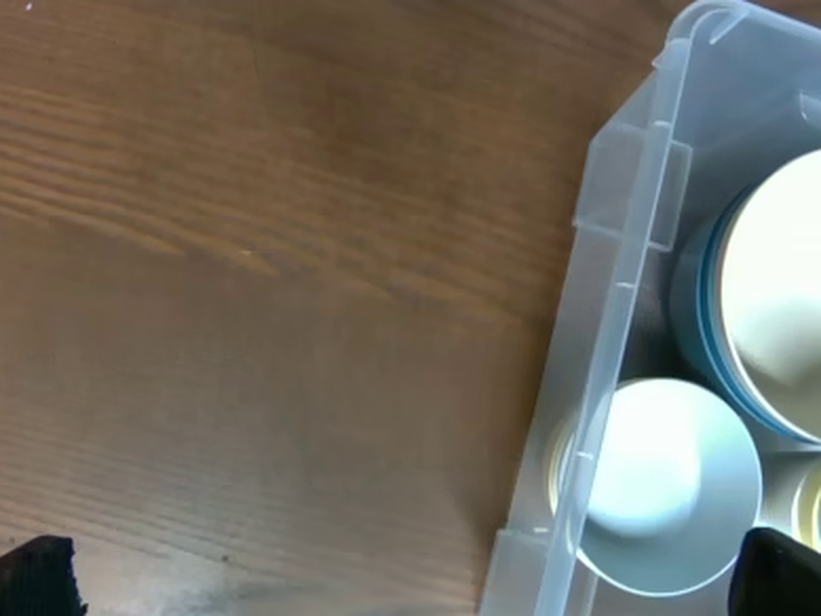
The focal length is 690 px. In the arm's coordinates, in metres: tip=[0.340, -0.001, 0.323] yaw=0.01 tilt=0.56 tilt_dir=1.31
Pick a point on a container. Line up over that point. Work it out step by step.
Container: pixel (762, 89)
Spot straight below the gripper: (297, 423)
Gap right in the picture: about 0.256 m
Gap up in the picture: about 0.194 m
Picture right, in the arm's axes = (cos(yaw), sin(yaw)) = (cos(0.01), sin(0.01)) = (1.000, 0.010)
Picture up, in the arm's axes = (-sin(yaw), cos(yaw)) = (-0.010, 1.000)
Move = gap right * picture right + gap up * picture up = 0.256 * (1.000, 0.010) + 0.194 * (-0.010, 1.000) = (0.254, 0.197) m
Target = tip + move = (0.340, -0.001) + (0.254, 0.197) = (0.594, 0.196) m
Length of the move = sqrt(0.254^2 + 0.197^2) = 0.321 m
Already lined up (within 0.02 m)? 0.321 >= 0.02, so no
